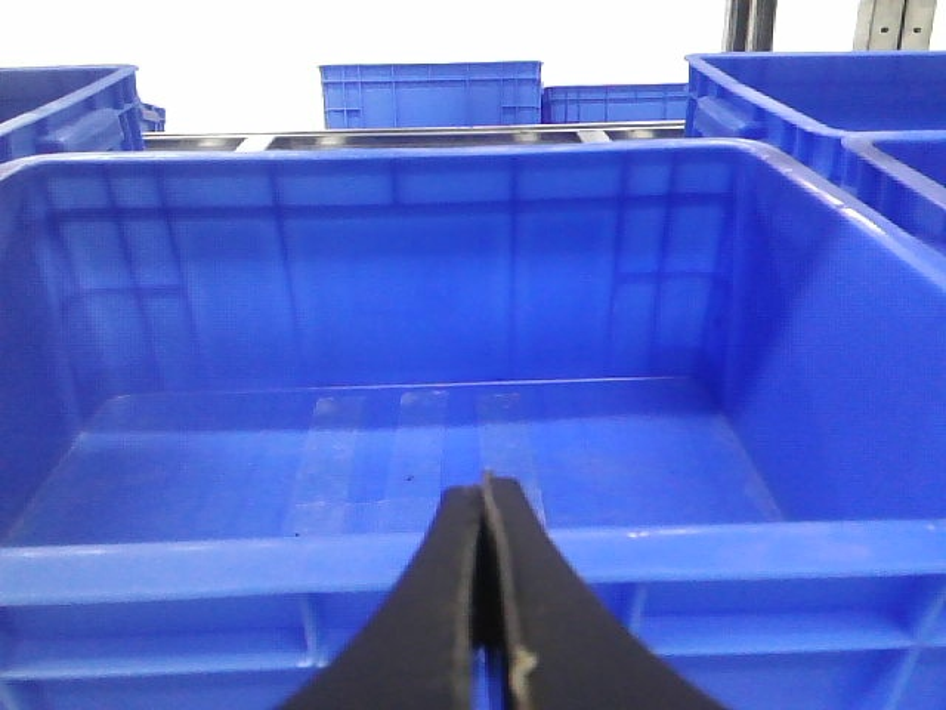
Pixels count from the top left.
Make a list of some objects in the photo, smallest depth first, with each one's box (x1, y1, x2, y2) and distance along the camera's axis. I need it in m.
1. blue plastic bin: [0, 141, 946, 710], 0.468 m
2. blue plastic bin: [0, 67, 143, 161], 0.518 m
3. blue plastic bin: [687, 52, 946, 182], 0.657 m
4. blue plastic bin: [321, 61, 541, 129], 1.139 m
5. blue plastic bin: [542, 84, 689, 124], 1.314 m

